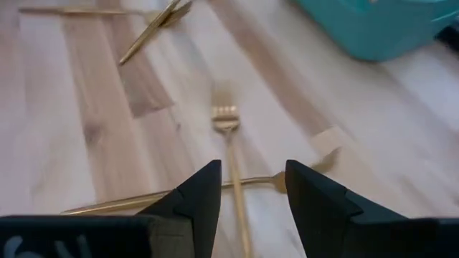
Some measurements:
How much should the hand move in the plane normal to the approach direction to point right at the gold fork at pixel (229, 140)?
left by 0.6 in, down by 0.9 in

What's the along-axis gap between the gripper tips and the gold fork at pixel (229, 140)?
3.6 in

